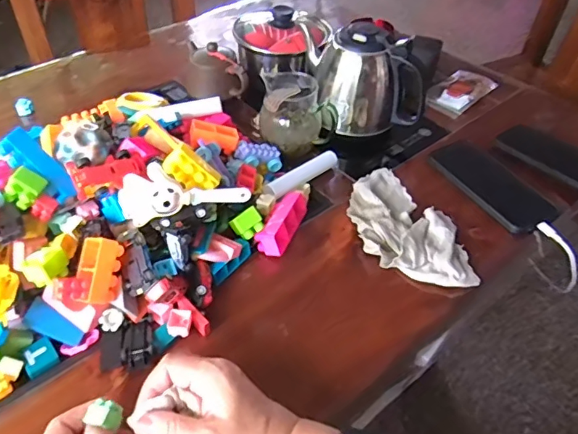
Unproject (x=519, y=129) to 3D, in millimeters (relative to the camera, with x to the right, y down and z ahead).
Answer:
(337, -130, 734)

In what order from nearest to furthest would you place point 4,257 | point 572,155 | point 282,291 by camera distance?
point 4,257, point 282,291, point 572,155

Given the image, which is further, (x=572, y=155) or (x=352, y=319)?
(x=572, y=155)

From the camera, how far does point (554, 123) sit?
32.12 inches

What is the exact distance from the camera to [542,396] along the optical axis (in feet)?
4.102

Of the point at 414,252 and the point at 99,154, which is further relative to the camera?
the point at 414,252

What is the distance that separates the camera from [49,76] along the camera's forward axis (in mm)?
814

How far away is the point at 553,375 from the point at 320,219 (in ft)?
3.342

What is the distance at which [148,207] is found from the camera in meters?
0.477

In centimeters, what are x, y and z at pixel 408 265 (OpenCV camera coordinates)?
(12.9, 5.2, 54.6)

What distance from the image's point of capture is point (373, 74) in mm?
678

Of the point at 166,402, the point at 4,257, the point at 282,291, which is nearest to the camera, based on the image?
the point at 166,402

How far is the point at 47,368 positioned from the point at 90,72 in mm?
591

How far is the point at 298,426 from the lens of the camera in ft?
1.220

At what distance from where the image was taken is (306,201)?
62.1 centimetres

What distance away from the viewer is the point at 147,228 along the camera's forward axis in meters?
0.488

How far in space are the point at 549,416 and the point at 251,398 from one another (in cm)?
110.0

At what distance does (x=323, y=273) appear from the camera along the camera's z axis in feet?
1.787

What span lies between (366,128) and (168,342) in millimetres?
440

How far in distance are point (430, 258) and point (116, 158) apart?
1.173ft

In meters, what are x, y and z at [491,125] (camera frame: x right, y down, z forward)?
(0.336, -0.156, 0.830)

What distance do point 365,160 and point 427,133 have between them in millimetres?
101

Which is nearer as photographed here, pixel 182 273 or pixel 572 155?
pixel 182 273
